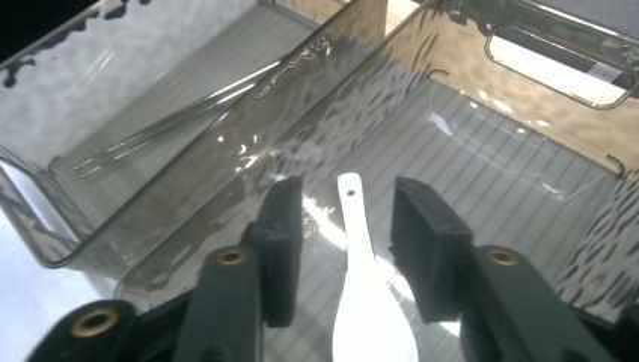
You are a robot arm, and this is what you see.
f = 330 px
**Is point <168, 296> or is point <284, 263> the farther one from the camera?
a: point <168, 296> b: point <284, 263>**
a: point <168, 296>

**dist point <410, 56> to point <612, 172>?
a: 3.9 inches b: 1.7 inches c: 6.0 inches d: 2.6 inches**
c: 6.0 inches

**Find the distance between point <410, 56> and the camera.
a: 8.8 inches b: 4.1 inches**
a: 8.8 inches

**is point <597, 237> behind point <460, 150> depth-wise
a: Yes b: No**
b: No

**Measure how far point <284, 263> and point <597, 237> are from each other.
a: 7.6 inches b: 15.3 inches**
a: 7.6 inches

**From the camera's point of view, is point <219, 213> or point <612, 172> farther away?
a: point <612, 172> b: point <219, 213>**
a: point <612, 172>

